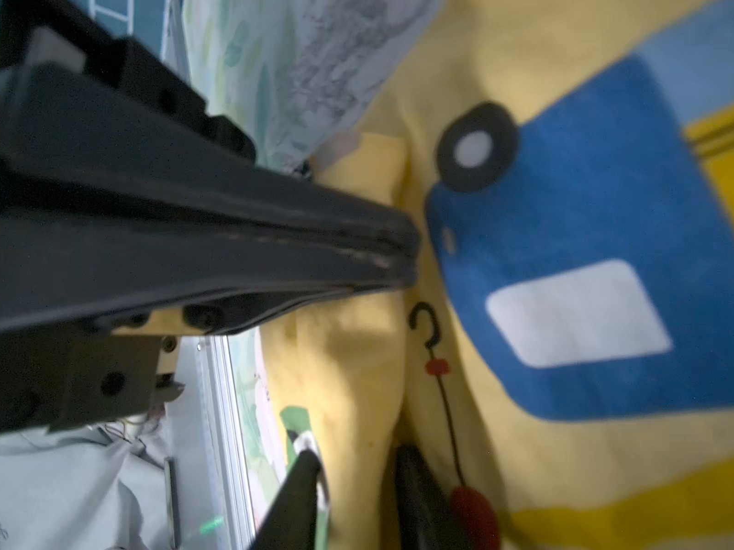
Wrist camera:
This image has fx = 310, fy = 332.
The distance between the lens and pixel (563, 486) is 0.066 meters.
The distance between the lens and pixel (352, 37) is 0.117 meters.
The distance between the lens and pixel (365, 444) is 0.078 meters.
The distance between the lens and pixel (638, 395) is 0.057 meters.
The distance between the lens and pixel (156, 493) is 0.725 meters.
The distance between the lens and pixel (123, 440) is 0.748 meters.
